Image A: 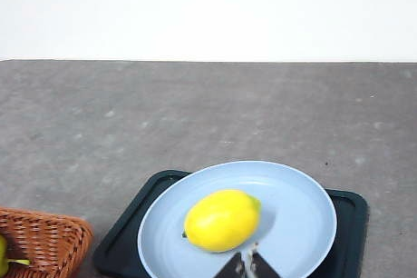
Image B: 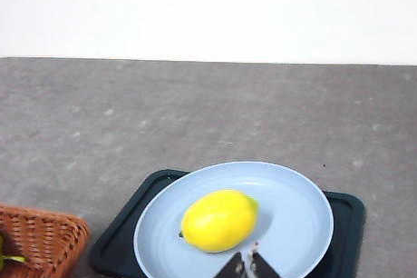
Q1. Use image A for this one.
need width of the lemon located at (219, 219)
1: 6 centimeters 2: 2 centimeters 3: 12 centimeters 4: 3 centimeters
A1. 1

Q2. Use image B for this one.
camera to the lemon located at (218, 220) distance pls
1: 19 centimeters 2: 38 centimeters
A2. 2

